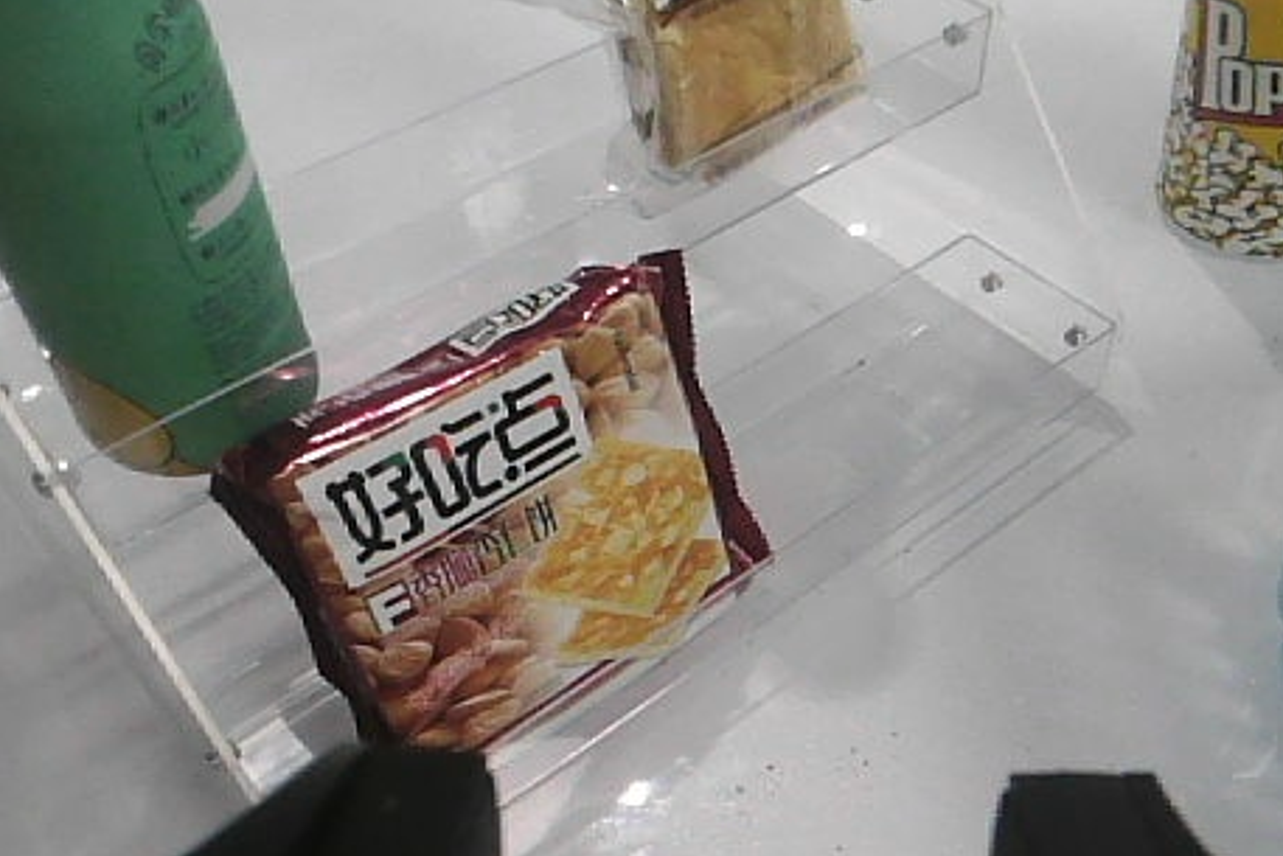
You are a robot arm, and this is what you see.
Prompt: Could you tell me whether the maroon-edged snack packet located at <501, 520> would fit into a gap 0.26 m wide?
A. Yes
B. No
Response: A. Yes

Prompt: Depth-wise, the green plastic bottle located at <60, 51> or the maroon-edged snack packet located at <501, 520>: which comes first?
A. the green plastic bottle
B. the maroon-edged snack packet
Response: A. the green plastic bottle

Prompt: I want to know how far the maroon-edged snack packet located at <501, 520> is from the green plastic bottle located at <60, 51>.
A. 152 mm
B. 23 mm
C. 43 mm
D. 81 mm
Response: A. 152 mm

